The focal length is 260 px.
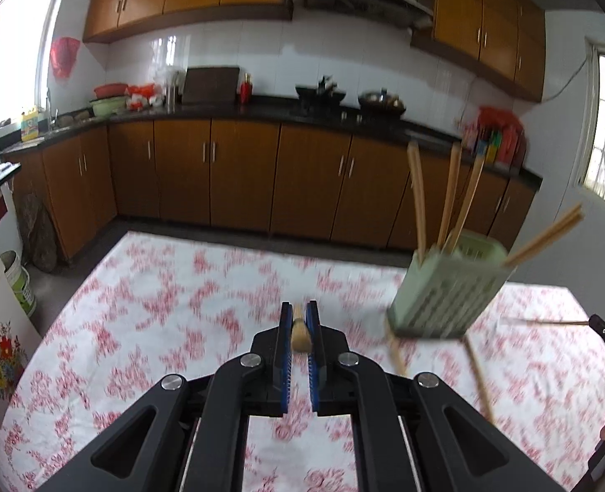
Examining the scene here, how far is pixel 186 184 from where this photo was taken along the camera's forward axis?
1377 millimetres

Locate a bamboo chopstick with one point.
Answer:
(299, 337)

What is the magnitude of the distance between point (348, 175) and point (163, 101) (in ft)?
4.87

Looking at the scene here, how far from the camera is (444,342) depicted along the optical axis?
0.31 metres

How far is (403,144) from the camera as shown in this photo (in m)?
1.24

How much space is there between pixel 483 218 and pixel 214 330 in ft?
5.96

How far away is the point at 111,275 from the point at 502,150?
2.22m

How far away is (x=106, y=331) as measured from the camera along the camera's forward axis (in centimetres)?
23.0

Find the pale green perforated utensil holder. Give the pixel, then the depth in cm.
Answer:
(450, 291), 25.9 cm

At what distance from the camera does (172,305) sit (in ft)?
0.97

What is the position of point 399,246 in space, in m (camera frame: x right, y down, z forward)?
(0.646, 0.006, 1.616)

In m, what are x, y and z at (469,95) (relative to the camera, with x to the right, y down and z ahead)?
(1.347, -1.210, 1.467)

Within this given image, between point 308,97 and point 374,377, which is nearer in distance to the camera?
point 374,377

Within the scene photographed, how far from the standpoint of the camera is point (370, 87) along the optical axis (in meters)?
1.54

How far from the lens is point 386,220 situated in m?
1.50

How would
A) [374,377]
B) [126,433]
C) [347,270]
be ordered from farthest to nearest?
[347,270] > [374,377] > [126,433]

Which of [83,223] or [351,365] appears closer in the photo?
[351,365]

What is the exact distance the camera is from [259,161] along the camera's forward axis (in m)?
1.31

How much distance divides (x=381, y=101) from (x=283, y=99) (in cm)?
69.6
